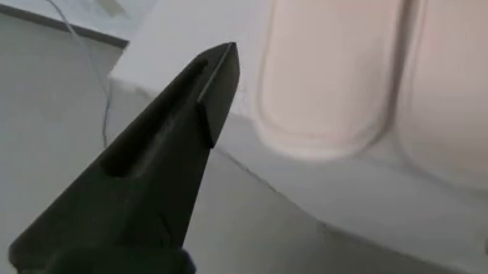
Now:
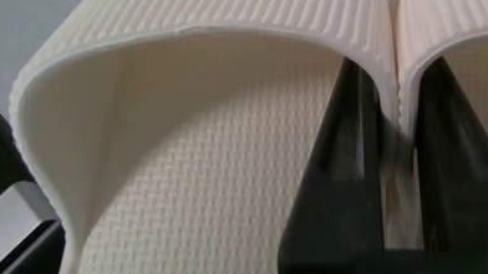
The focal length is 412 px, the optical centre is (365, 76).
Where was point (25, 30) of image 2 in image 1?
out of view
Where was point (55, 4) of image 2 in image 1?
out of view
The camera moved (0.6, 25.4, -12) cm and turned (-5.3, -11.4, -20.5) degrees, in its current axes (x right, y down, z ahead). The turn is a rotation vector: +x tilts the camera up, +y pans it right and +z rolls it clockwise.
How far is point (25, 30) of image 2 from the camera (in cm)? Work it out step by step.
Match in image 1: out of view, so can't triangulate
Depth by eye ≈ 145.3 cm
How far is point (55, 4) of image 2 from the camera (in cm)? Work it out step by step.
Match in image 1: out of view, so can't triangulate
Depth by eye ≈ 146.6 cm
